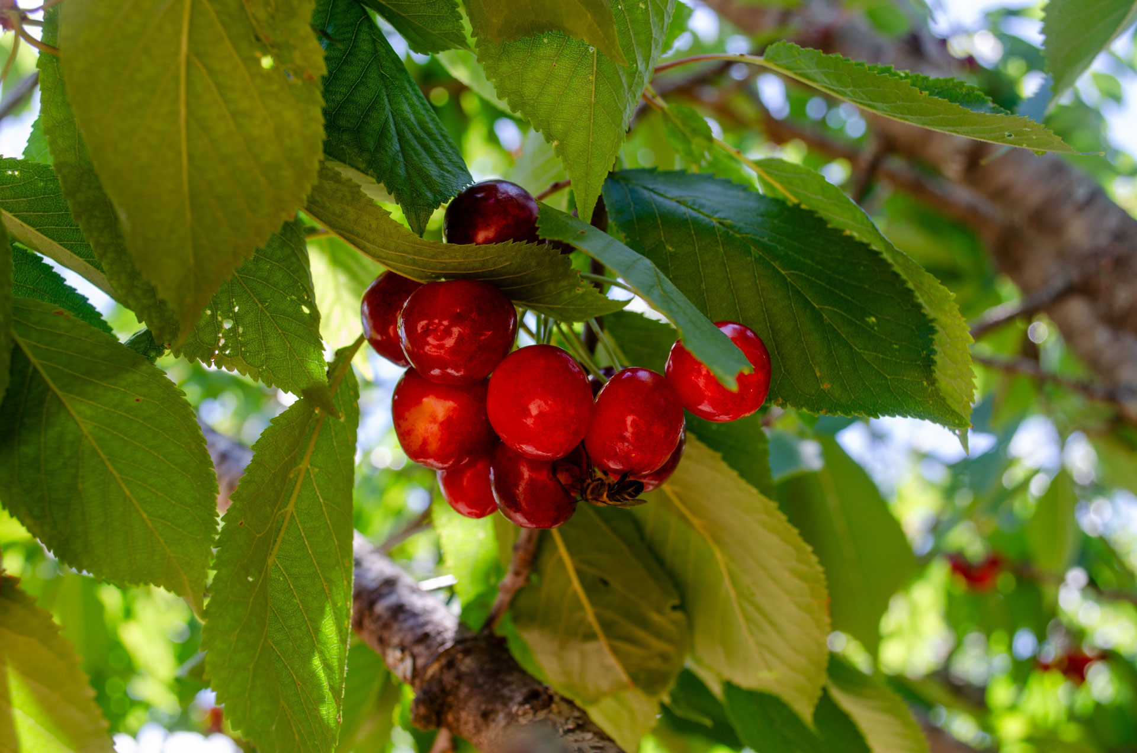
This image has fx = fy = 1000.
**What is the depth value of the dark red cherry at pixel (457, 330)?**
168 millimetres

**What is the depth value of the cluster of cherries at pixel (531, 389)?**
169 millimetres

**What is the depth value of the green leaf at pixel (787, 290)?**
195 millimetres

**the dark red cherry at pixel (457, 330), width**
20 millimetres

